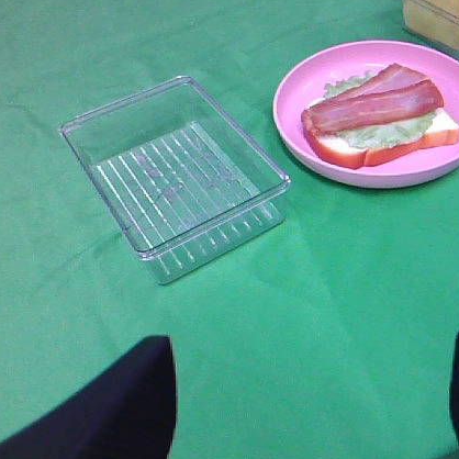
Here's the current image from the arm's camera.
If the jaws kept going straight ahead, would they pass within 0.042 m of the bacon located at (331, 115)? Yes or no?
Answer:
Yes.
how much to nudge the hand left or right for the sandwich located at (370, 120)
Answer:
0.062 m to the right.
The sandwich located at (370, 120): how far in front of the fingers, along the direction the hand points?
Answer:
0.412 m.
How far ahead of the fingertips is the bacon located at (331, 115), measured along the gripper's pointing direction?
Answer:
0.419 m.
